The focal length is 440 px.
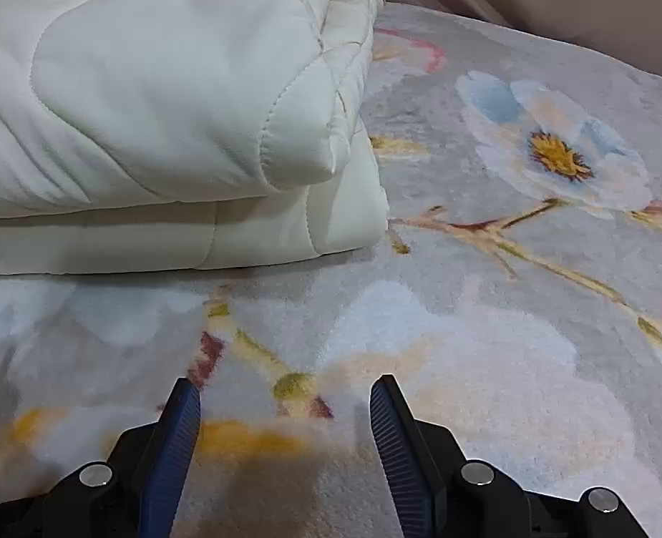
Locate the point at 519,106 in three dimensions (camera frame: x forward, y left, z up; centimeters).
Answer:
(31.0, -15.0, 12.6)

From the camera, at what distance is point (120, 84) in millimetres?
107

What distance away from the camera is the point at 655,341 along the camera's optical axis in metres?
0.173

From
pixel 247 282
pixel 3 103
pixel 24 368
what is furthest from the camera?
pixel 247 282

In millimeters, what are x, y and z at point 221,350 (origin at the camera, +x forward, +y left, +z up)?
(151, 38, -29)

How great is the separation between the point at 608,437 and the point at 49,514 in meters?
0.175

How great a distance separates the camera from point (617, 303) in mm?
188

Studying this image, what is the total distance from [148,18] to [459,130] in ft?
0.727

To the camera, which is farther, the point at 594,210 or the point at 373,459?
the point at 594,210

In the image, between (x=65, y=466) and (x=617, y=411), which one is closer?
(x=65, y=466)

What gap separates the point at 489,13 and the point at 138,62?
491 millimetres

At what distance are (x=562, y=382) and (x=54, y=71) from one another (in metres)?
0.211

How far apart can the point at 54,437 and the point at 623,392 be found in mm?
216

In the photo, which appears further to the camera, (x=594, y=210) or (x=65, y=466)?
(x=594, y=210)

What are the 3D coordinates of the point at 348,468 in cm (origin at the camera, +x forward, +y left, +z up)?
(12.5, -0.6, -6.0)

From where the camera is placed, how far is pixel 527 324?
0.570 feet

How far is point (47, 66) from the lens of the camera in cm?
11.0

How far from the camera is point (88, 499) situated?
0.206 feet

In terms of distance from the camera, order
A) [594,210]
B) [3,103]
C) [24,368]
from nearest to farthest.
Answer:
[3,103]
[24,368]
[594,210]

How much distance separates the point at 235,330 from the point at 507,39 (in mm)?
425

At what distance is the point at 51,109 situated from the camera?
108 millimetres

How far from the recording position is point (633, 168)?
0.962 ft

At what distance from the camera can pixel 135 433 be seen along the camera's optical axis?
0.087m
